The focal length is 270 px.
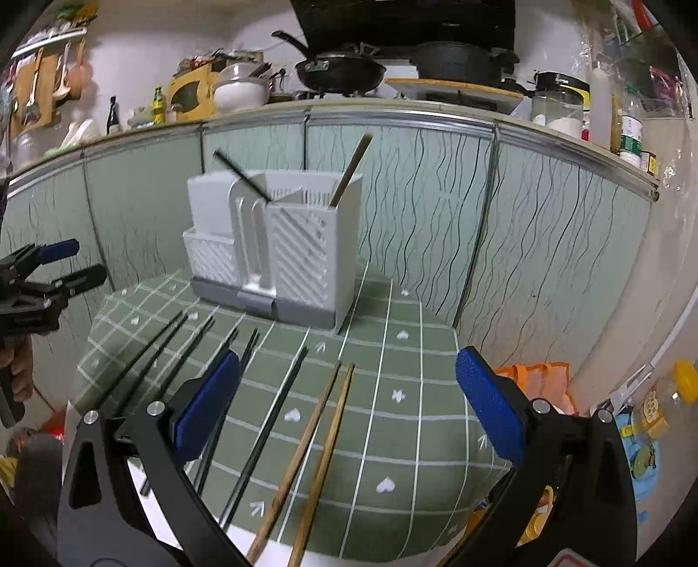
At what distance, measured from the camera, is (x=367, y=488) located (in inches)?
6.78

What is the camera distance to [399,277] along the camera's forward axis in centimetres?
67.2

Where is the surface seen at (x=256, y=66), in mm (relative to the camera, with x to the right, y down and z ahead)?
(-293, -693, 631)

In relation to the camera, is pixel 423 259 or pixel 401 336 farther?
pixel 423 259

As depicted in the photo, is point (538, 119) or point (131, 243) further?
point (131, 243)

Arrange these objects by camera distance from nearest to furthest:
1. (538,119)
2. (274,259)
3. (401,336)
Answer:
(274,259) < (401,336) < (538,119)

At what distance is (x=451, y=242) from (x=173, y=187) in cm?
86.7

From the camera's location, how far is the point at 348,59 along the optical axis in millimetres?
634

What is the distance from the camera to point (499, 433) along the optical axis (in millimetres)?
67

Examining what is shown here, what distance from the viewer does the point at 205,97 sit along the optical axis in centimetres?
85.2

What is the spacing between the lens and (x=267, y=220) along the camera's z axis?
275 mm

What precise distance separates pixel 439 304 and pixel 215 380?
0.636 m

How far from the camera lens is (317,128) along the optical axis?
0.585 metres

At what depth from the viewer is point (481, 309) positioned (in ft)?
1.939

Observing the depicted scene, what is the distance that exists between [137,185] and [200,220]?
544mm

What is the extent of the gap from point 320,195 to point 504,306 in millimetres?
500

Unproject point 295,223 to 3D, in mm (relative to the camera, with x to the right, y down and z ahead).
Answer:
(-52, -57, 269)
